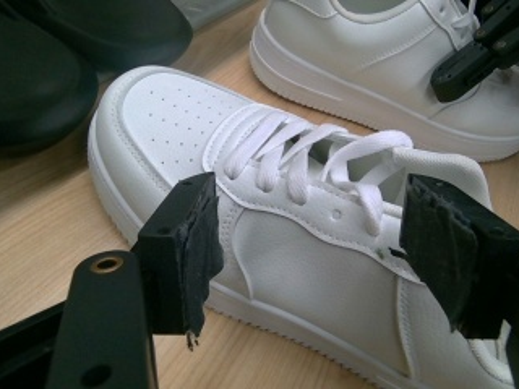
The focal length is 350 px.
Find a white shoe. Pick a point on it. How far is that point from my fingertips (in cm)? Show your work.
Where the fingertips would meet: at (307, 200), depth ≈ 11.2 cm
White shoe: at (315, 281), depth ≈ 15.2 cm
Forward = object depth - fingertip depth = 15.2 - 11.2 = 4.0 cm
Right of the fingertips ≈ 0.7 cm
Down from the fingertips ≈ 3.5 cm
Distance = √(forward² + right² + down²) = √(4.0² + 0.7² + 3.5²) = 5.4 cm
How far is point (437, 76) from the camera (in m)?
0.252
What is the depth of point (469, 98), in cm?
27.3
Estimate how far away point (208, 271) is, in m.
0.090
